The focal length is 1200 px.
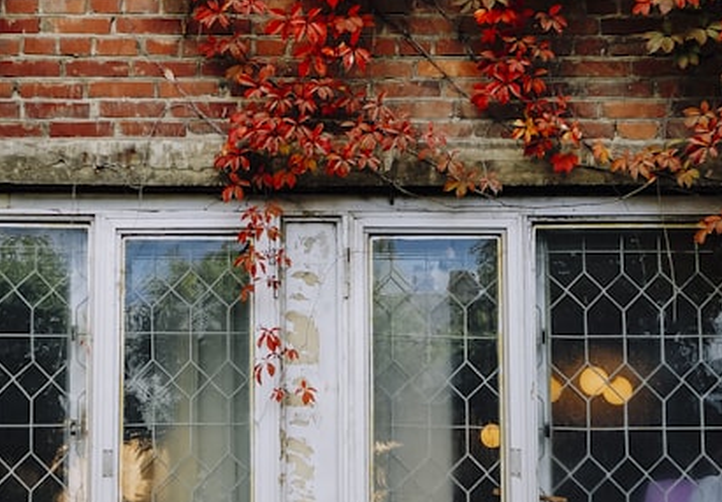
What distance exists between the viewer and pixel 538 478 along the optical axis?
4.26 m

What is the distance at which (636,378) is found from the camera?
4.36 m

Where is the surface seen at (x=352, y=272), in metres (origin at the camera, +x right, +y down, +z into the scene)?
(-0.03, 0.08, 4.35)

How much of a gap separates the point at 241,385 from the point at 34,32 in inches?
58.3

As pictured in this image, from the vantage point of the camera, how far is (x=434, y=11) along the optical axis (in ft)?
14.8

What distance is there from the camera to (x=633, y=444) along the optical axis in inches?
170

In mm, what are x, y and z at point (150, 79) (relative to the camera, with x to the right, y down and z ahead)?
(-763, -614, 4396)

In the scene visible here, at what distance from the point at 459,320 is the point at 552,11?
1.14 m

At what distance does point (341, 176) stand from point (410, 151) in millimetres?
259

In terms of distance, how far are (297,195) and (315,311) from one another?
424mm

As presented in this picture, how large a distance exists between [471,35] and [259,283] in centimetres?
119

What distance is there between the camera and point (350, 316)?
4.33 metres

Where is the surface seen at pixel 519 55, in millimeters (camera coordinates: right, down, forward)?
(557, -686, 4374)

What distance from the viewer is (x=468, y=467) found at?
4.26 metres

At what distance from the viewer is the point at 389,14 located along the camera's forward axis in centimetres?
450

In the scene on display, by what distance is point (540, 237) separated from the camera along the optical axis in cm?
447

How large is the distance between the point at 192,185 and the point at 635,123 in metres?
1.62

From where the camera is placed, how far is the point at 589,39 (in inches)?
178
